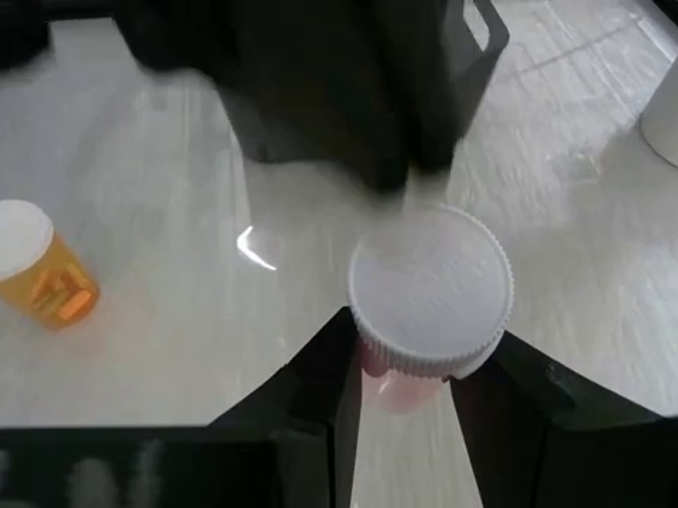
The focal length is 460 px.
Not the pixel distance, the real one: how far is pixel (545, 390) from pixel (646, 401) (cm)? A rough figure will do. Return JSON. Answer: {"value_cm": 22}
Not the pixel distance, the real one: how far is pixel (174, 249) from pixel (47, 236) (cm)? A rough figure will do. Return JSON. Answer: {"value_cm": 8}
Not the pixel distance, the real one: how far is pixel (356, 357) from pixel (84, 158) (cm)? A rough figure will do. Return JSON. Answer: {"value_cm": 34}
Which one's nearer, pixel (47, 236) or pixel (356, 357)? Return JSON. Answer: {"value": "pixel (356, 357)"}
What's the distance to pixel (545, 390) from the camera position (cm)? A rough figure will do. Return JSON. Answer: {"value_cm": 6}
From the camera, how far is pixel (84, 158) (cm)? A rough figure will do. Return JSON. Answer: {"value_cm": 35}
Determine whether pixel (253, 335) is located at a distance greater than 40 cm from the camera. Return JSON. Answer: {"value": false}
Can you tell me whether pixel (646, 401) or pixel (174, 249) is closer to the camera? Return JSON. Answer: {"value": "pixel (646, 401)"}
